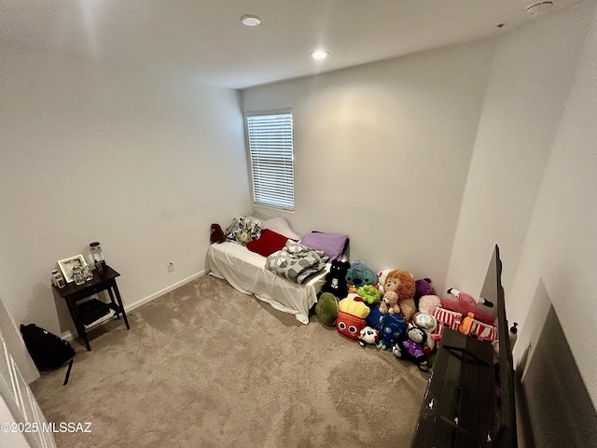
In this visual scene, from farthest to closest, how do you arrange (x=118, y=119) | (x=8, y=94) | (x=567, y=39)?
(x=118, y=119) > (x=8, y=94) > (x=567, y=39)

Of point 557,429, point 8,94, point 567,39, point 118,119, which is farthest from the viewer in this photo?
point 118,119

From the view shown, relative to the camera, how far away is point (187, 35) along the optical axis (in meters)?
1.56

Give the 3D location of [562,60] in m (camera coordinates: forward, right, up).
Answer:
(1.40, 1.49, 0.92)

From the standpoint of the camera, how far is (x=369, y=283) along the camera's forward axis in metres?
2.63

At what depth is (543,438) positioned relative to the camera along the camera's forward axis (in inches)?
45.4

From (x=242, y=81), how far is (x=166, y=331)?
9.26 ft

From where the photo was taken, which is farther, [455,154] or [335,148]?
[335,148]

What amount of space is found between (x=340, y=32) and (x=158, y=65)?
66.2 inches

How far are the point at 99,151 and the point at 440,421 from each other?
3175 mm

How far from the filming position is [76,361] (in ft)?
6.89

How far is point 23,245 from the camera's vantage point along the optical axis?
1.98 m

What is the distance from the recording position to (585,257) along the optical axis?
103cm

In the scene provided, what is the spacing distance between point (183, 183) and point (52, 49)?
4.78ft

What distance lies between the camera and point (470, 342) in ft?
5.27

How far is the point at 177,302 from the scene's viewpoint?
283cm

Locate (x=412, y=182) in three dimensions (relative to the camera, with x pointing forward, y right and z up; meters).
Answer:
(2.33, 1.07, 0.39)

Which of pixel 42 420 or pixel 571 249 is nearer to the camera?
pixel 571 249

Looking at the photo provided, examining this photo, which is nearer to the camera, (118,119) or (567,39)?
(567,39)

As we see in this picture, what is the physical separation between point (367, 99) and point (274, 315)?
7.78 ft

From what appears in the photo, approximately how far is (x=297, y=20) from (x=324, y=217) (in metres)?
2.04

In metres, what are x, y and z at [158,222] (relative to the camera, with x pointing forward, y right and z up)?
(2.81, -1.59, 0.02)

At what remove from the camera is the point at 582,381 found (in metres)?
0.93
